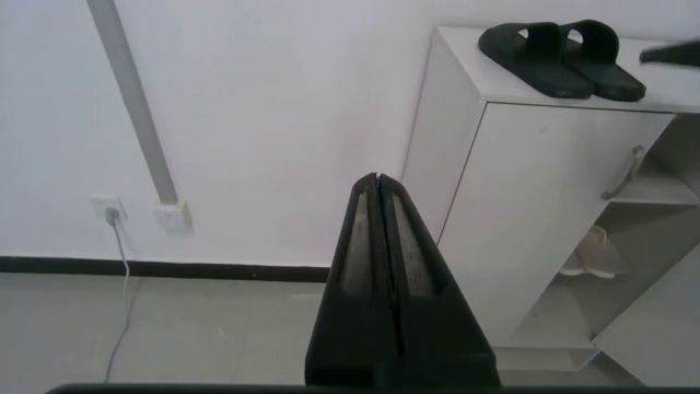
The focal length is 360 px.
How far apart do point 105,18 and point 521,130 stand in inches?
28.61

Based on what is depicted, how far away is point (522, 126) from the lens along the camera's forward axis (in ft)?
1.509

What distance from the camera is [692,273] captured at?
68.2 centimetres

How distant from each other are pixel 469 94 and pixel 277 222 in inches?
25.33

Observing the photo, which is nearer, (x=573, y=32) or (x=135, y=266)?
(x=573, y=32)

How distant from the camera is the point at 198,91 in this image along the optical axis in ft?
2.394

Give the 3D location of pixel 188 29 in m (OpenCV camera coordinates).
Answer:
(-0.295, -0.320, 0.659)

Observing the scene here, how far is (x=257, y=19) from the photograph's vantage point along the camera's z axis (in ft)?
2.143

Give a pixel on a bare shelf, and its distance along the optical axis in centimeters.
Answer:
[656, 194], 68.3 centimeters

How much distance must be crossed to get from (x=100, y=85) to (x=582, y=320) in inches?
50.27

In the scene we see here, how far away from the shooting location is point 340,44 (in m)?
0.684

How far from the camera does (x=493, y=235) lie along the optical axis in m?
0.601

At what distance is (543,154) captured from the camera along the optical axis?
49.4 centimetres

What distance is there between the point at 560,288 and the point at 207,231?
3.302 feet

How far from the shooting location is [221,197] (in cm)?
90.3

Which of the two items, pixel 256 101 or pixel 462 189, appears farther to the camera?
pixel 256 101

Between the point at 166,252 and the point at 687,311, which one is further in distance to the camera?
the point at 166,252

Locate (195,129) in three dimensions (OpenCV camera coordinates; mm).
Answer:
(-334, -157, 782)
